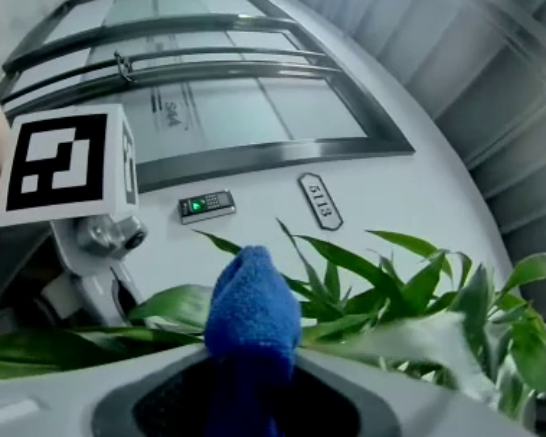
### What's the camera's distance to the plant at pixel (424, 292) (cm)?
The depth of the plant at pixel (424, 292) is 23.5 cm.

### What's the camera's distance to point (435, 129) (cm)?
The depth of point (435, 129) is 159.4 cm.

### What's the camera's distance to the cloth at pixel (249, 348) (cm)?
The depth of the cloth at pixel (249, 348) is 6.8 cm.

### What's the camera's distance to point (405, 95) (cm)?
The depth of point (405, 95) is 172.0 cm.

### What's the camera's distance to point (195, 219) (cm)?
The depth of point (195, 219) is 68.5 cm.

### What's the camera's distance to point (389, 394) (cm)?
The depth of point (389, 394) is 5.3 cm.

